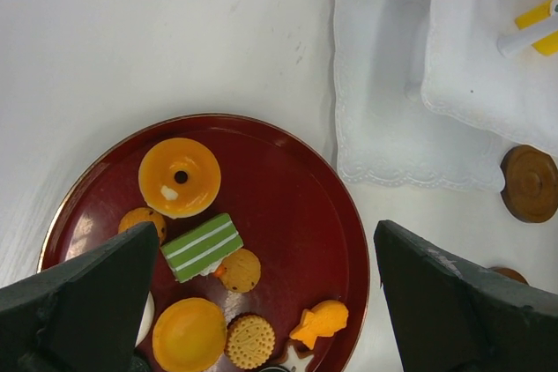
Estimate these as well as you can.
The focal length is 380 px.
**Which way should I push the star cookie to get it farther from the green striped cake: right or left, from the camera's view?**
Right

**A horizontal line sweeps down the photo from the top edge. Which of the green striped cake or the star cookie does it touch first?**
The green striped cake

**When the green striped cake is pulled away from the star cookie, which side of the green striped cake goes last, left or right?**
Right

